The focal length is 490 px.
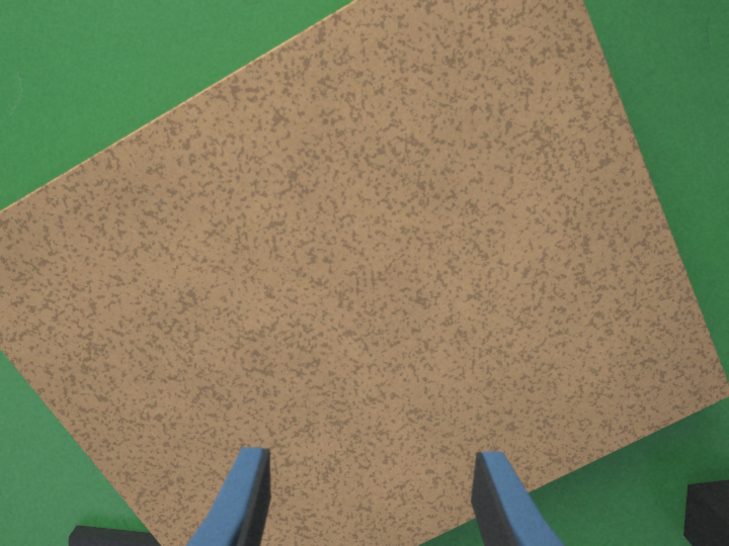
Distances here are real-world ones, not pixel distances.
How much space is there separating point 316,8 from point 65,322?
0.508ft

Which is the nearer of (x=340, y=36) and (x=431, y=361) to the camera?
(x=340, y=36)

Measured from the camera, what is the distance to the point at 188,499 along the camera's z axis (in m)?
0.209

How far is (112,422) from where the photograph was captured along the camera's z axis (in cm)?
19.8

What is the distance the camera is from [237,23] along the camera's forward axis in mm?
189

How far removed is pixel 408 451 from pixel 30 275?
0.537ft

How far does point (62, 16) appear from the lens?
18.6 cm

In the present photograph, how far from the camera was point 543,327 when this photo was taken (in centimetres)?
19.6

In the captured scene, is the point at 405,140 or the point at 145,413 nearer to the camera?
the point at 405,140

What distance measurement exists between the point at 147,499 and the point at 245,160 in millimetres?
150

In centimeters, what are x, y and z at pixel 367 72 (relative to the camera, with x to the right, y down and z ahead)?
(0.1, -7.0, 16.9)

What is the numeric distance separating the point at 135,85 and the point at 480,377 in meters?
0.182

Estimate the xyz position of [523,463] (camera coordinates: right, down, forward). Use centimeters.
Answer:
(6.9, 8.3, 21.1)

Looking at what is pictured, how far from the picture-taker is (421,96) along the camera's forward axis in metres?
0.171

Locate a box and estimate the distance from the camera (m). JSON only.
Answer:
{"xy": [362, 277], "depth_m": 0.187}

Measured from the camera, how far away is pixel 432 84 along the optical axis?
171mm

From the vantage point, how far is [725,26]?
0.197 meters
